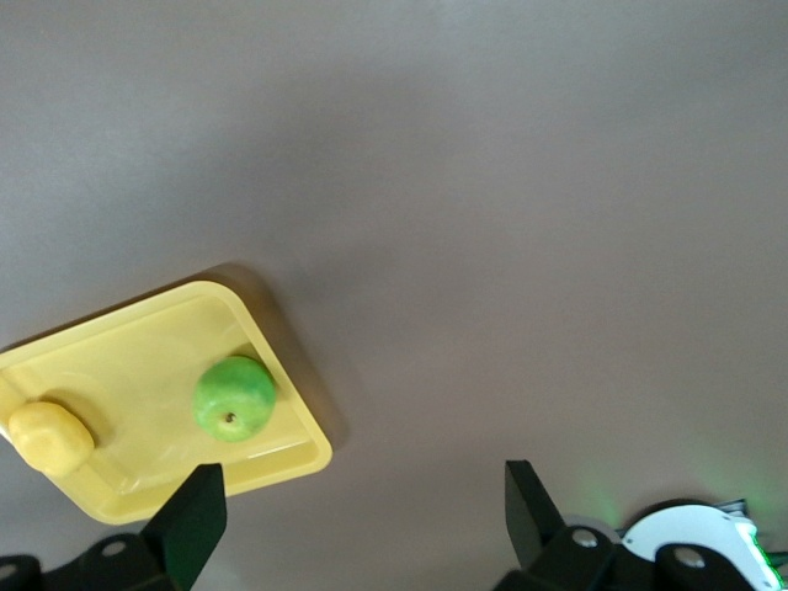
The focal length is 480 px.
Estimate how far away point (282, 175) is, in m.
0.416
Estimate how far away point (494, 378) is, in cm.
52.4
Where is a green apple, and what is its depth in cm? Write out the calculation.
Location: (234, 400)
Edge pixels: (204, 430), (265, 368)
Span in the image = sqrt((265 - 204)**2 + (430 - 368)**2) = 87 px
Real span ~ 8.2 cm
Depth = focal length * real span / span in the image = 480 * 8.2 / 87 = 45.2 cm
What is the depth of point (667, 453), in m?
0.582
